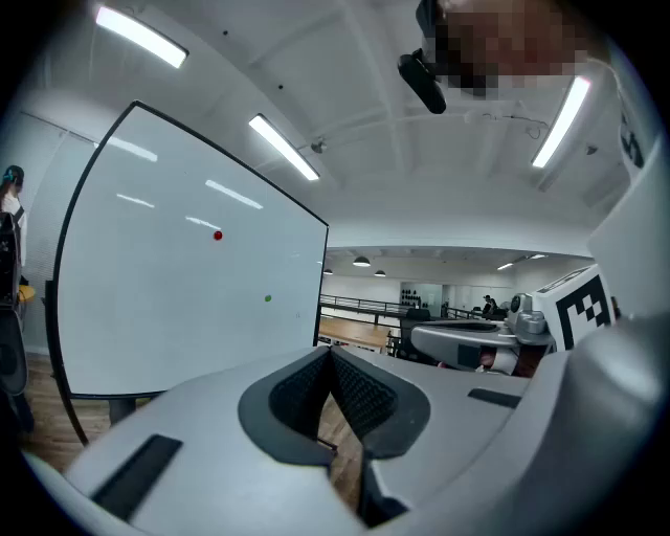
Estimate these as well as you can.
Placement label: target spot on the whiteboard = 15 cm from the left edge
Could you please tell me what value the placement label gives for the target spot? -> The label gives 15 cm from the left edge.
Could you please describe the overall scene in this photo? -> The photo shows an indoor workspace with a wood-look floor, a pale ceiling and long bright lights. A large framed whiteboard stands on the left, and a grey and black gripper fills the foreground. More equipment and a railing can be seen further back, and a person is partly visible at the left edge.
The green magnet @ column 268, row 299 and the red magnet @ column 218, row 235: distance, in cm? Reply in plain English. -> ~33.3 centimetres
Which one is closer up, the red magnet @ column 218, row 235 or the green magnet @ column 268, row 299? Reply in plain English. -> That would be the red magnet.
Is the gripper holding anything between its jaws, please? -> No, there is nothing held between the jaws.
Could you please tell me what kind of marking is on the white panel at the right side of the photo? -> It has a blocky black-and-white square marker pattern.
